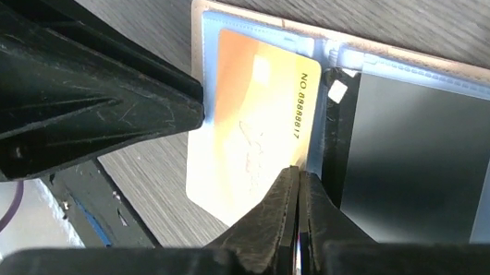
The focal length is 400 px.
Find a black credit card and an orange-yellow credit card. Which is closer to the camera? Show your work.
Black credit card: pixel (410, 132), depth ≈ 12.2 cm
Orange-yellow credit card: pixel (250, 143), depth ≈ 17.1 cm
Depths: 12.2 < 17.1
Closer to the camera: black credit card
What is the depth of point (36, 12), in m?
0.146
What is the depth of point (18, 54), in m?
0.126
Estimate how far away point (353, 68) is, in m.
0.131
